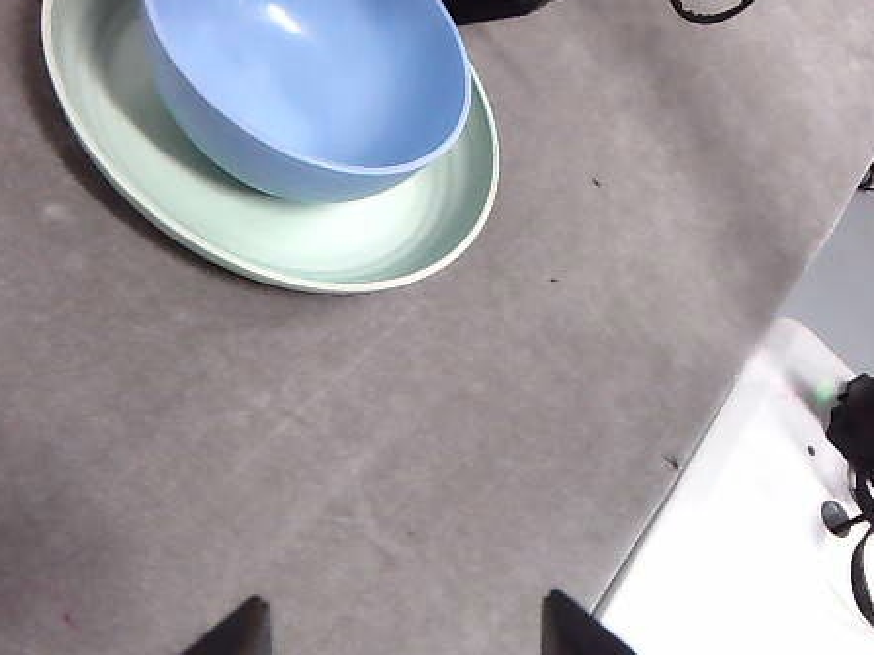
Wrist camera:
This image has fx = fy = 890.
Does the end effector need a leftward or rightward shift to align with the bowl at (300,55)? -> left
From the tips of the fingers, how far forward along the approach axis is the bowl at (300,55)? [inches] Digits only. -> 13.3
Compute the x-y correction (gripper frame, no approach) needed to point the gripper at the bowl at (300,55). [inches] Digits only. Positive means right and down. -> [-2.0, -3.1]
